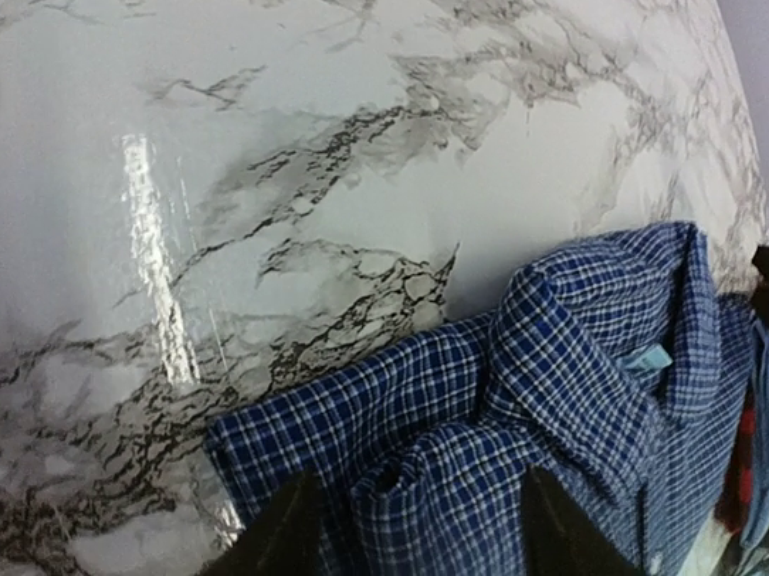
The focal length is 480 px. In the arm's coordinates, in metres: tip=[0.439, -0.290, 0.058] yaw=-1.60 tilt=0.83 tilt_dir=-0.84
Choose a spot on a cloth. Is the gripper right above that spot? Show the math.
Cloth: pixel (422, 437)
Going straight down, the gripper lands at: (364, 465)
Error right in the picture ≈ 0.019 m
Error up in the picture ≈ 0.004 m
Picture right, in the arm's axes = (cos(yaw), sin(yaw)) = (cos(-1.60), sin(-1.60)) = (-0.029, -1.000)
Picture up, in the arm's axes = (-sin(yaw), cos(yaw)) = (1.000, -0.029)
Move = error right × picture right + error up × picture up = 0.019 × (-0.029, -1.000) + 0.004 × (1.000, -0.029) = (0.003, -0.019) m
Goal = tip + move = (0.439, -0.290) + (0.003, -0.019) = (0.442, -0.309) m
Length of the move = √(0.003² + (-0.019)²) = 0.019 m
Lined up (within 0.02 m)? 0.019 < 0.02, so yes
